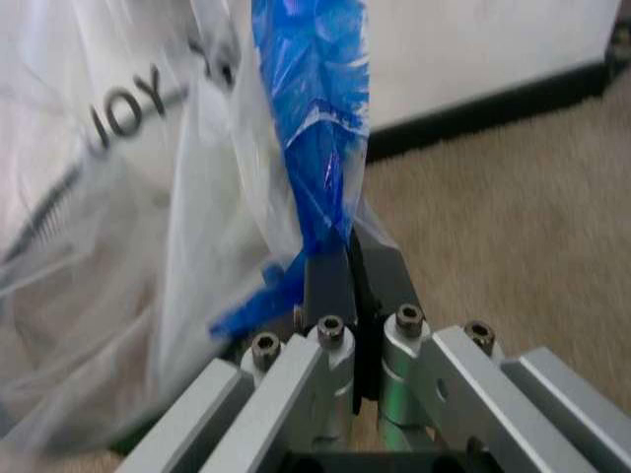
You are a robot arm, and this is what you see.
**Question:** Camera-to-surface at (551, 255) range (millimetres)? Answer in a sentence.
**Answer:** That's 400mm.

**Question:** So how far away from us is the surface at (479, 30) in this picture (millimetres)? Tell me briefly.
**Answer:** 440mm or so.

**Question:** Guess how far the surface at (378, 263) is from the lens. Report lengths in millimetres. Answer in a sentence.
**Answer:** I'd estimate 109mm.

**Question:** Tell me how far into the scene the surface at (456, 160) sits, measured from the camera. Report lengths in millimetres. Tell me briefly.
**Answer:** Roughly 519mm.

